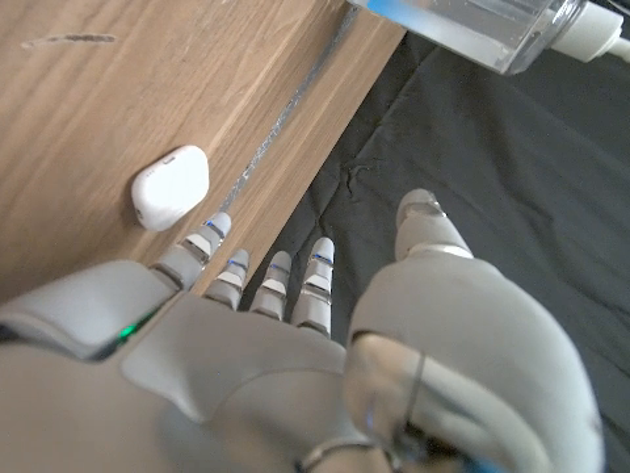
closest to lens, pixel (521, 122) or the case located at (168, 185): case located at (168, 185)
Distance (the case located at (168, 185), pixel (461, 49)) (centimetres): 28
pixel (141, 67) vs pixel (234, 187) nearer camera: pixel (141, 67)
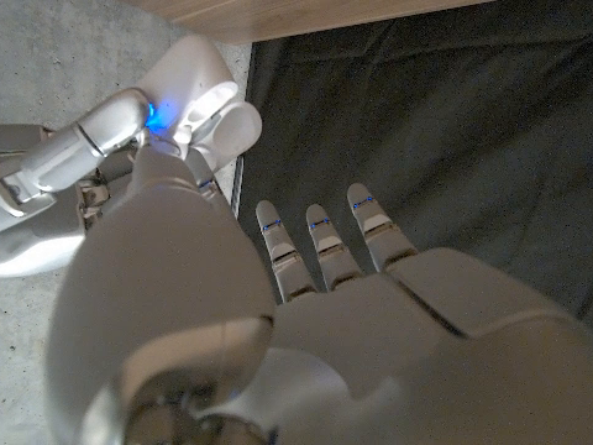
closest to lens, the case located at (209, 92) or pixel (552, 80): case located at (209, 92)
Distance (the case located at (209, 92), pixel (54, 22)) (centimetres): 65
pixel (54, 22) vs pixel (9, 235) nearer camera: pixel (9, 235)
